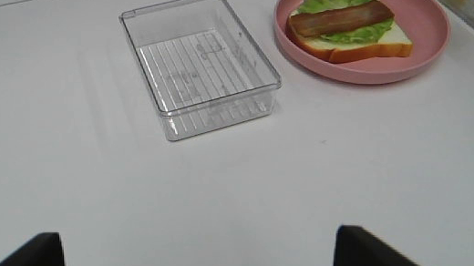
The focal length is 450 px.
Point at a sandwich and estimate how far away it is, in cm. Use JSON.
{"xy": [340, 25], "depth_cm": 55.1}
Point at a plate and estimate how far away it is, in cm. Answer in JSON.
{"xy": [419, 15], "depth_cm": 58.4}
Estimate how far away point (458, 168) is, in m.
0.441
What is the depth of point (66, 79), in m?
0.547
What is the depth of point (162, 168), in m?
0.453
